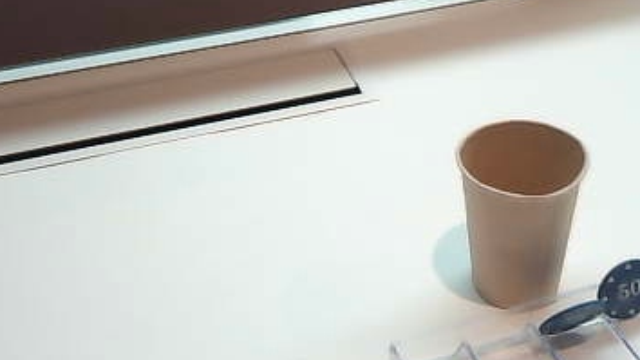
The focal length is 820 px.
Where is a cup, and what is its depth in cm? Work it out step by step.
Location: (523, 167)
Endpoints: (517, 119), (539, 299)
Apparent span = sqrt((539 - 517)**2 + (299 - 119)**2) = 181 px
Actual span ~ 10.5 cm
Depth = focal length * actual span / apparent span = 820 * 10.5 / 181 = 47.6 cm
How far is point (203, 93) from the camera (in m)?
0.718
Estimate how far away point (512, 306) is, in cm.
47.9
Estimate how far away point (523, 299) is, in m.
0.476
